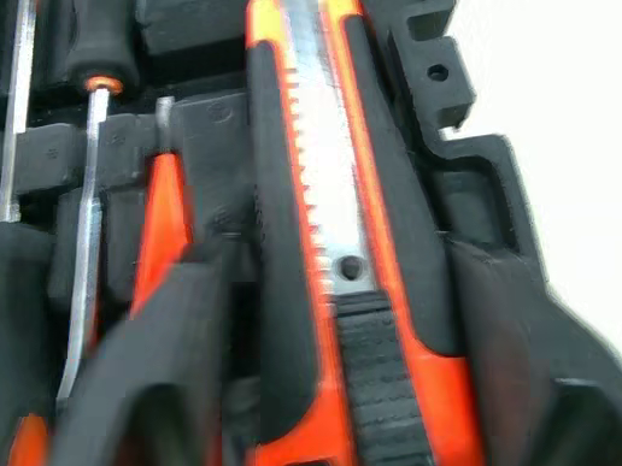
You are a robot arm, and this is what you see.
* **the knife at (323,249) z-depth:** 0.097 meters
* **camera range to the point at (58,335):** 0.111 meters
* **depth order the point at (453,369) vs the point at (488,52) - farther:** the point at (488,52)
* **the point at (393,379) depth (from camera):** 0.086 meters
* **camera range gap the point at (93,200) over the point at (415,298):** 0.023 meters
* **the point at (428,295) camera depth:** 0.094 meters
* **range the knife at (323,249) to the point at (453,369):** 0.033 meters
